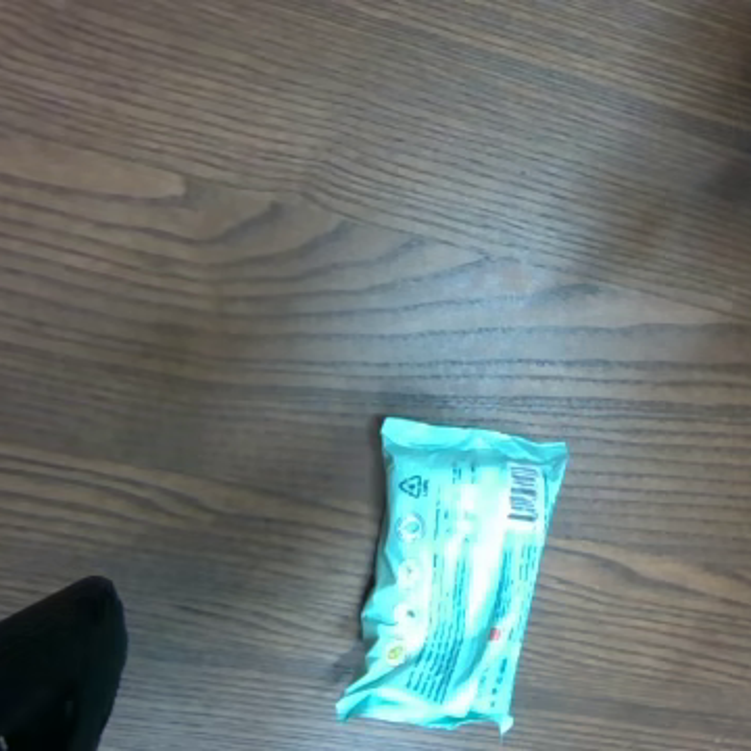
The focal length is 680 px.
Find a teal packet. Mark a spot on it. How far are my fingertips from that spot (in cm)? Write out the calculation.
Where the fingertips would meet: pixel (463, 617), depth: about 9.5 cm
Teal packet: pixel (472, 478), depth: about 28.7 cm
Ahead = object depth - fingertip depth = 28.7 - 9.5 = 19.2 cm
Right of the fingertips: about 0.2 cm
Down from the fingertips: about 0.9 cm
Total distance = sqrt(ahead^2 + right^2 + down^2) = sqrt(19.2^2 + 0.2^2 + 0.9^2) = 19.2 cm
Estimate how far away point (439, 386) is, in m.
0.305
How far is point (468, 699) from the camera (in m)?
0.280
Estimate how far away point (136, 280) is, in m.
0.280
